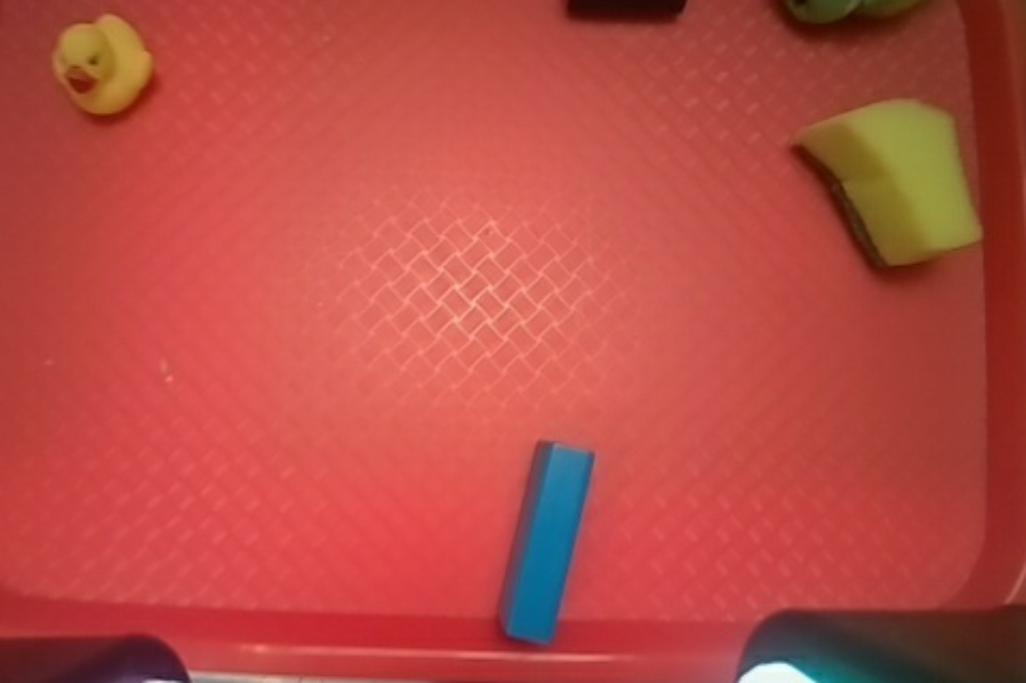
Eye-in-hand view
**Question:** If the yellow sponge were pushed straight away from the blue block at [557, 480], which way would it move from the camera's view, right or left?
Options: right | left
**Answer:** right

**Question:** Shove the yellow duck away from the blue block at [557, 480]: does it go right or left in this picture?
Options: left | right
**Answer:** left

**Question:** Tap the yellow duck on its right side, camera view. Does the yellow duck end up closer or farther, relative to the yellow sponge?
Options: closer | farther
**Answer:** farther

